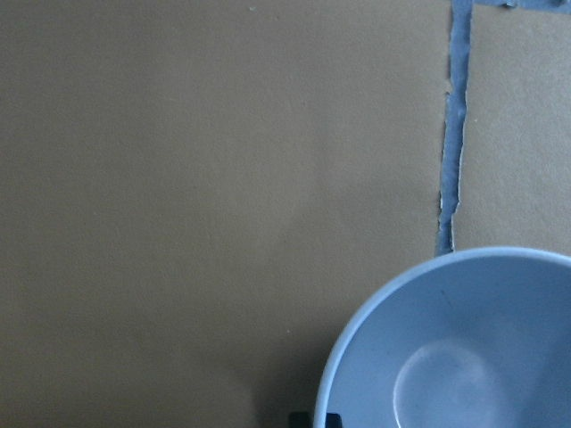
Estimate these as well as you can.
What is the distance between the camera and the spot at (82,412)? Answer: Around 17.6 cm.
I'm wondering how far the spot at (260,315) is from the spot at (82,412). Answer: I get 8.6 cm.
From the spot at (343,129), how far is the spot at (370,190)? Answer: Roughly 2.9 cm in a straight line.
How long would a straight line from the spot at (439,360) to the spot at (367,226) be? Answer: Approximately 6.4 cm.
